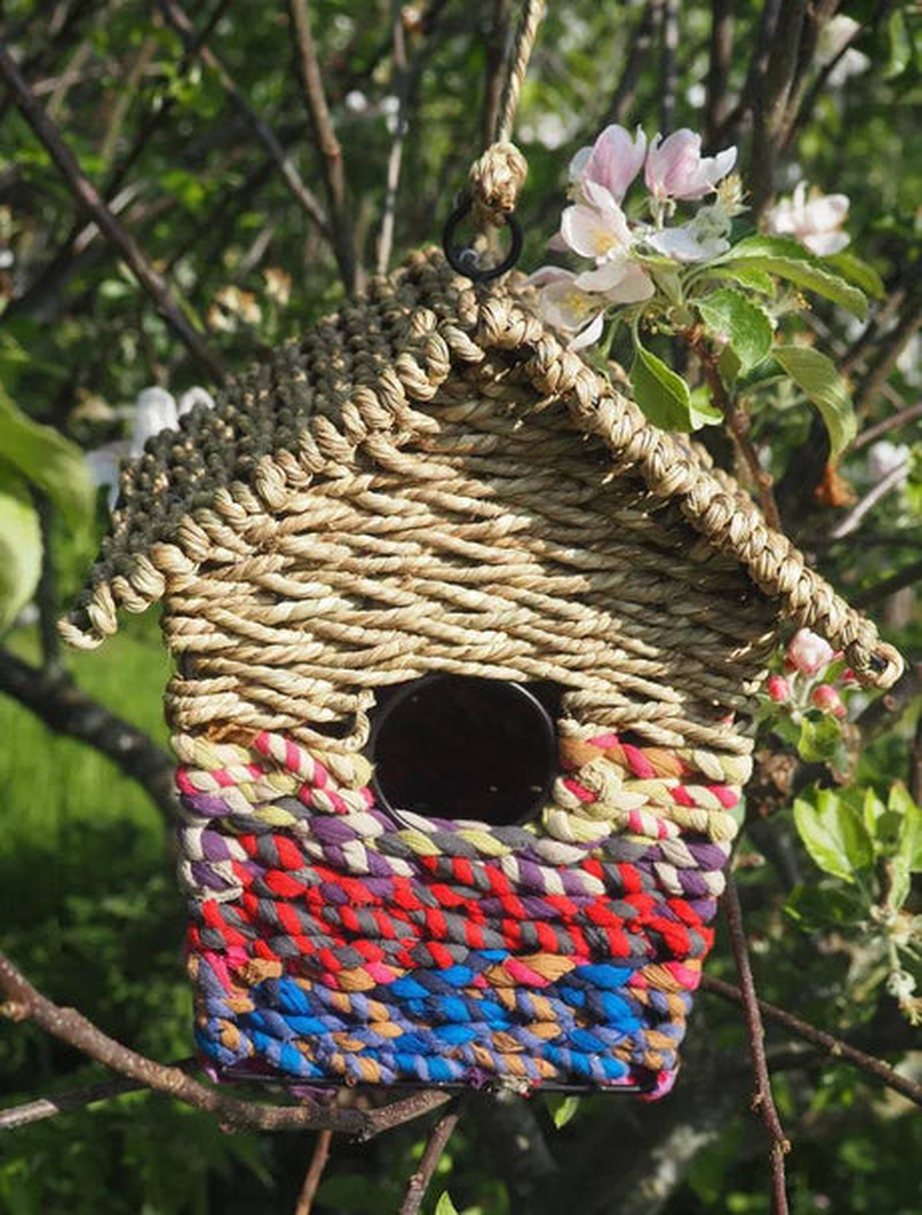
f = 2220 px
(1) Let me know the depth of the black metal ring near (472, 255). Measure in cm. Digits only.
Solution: 55.2
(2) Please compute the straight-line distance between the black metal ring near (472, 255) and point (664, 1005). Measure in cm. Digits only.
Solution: 20.1
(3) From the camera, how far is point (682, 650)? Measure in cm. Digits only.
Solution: 56.5
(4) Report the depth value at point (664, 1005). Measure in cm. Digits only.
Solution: 58.5
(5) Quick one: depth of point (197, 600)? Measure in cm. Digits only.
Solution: 52.8
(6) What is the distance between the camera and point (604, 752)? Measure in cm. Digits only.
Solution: 56.6
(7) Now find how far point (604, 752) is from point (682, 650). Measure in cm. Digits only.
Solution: 3.3
